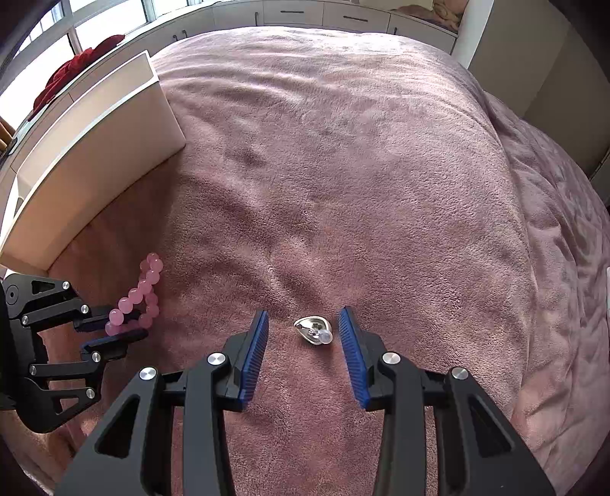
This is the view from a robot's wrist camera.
(1) camera to the spot at pixel 318,250 distance pls
Measure in centimetres. Number only.
Solution: 17.7
(2) The spot at pixel 384,126 is how far from the camera, in centimetres? Number only.
Solution: 19.9
(3) The spot at pixel 454,343 closer than 30 centimeters to the lens?
Solution: Yes.
(4) how about the spot at pixel 423,155, is it farther than 40 centimeters from the camera
Solution: No.
(5) i need the depth for the spot at pixel 157,287
Measure in centimetres. Number only.
Solution: 17.1
